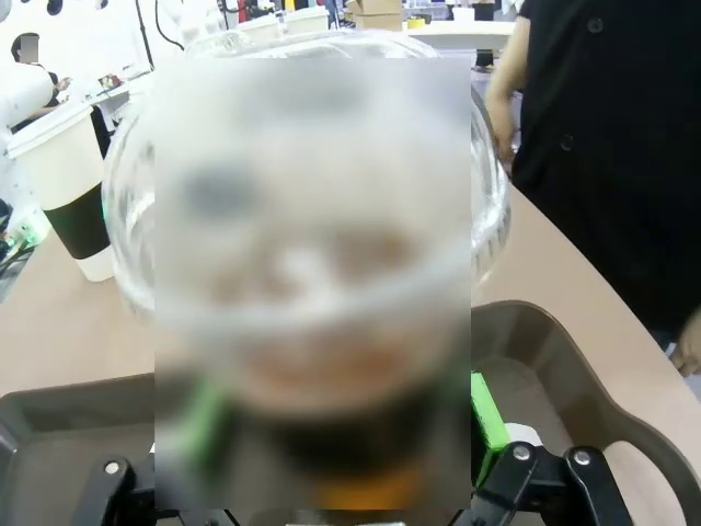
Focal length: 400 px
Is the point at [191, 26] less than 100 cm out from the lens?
No.
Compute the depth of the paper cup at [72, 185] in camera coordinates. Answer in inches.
10.8 in.
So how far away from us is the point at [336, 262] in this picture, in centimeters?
8.1 cm.
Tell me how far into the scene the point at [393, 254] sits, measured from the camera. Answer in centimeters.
8.2 cm.
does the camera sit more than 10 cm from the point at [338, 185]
No.
